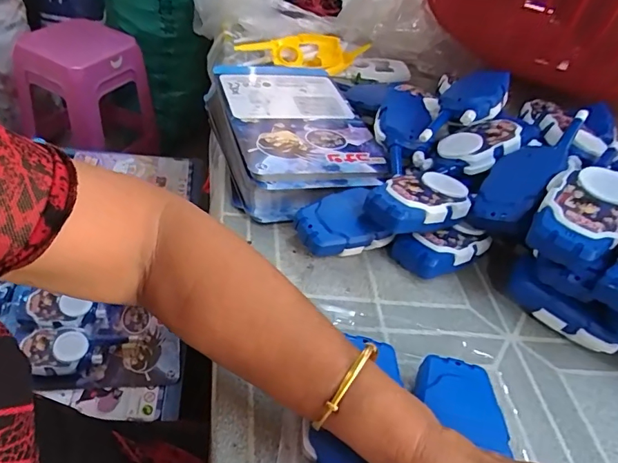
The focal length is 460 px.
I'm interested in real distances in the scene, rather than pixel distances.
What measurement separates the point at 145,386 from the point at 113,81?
103.0 cm

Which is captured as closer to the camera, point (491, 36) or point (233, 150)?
point (233, 150)

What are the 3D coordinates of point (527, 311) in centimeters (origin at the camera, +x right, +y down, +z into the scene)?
(20.1, 7.6, 46.1)

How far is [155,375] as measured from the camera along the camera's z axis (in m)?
0.62

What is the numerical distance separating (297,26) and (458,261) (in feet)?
1.71

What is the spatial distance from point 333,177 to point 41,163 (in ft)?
1.04

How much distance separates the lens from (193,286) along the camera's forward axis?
11.01 inches

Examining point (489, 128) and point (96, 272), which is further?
point (489, 128)

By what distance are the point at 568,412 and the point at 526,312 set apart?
0.10 m

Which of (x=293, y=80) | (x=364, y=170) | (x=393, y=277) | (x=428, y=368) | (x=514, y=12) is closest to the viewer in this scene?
(x=428, y=368)

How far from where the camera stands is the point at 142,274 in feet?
0.96

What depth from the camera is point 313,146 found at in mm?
534

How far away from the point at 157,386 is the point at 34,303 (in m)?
0.21

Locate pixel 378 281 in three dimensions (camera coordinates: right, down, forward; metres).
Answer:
(0.063, 0.049, 0.454)

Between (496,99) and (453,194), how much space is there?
17.2cm

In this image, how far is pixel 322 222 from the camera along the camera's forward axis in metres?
0.46

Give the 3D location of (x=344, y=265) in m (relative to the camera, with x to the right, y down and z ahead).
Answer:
(0.033, 0.034, 0.461)

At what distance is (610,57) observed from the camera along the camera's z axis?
0.67 m

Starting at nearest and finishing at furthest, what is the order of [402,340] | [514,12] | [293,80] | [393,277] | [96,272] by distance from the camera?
[96,272]
[402,340]
[393,277]
[293,80]
[514,12]

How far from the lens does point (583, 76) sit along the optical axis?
28.01 inches

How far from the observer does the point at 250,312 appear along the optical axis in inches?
10.84

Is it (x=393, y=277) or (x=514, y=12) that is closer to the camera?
(x=393, y=277)

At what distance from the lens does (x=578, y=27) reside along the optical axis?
2.385 feet
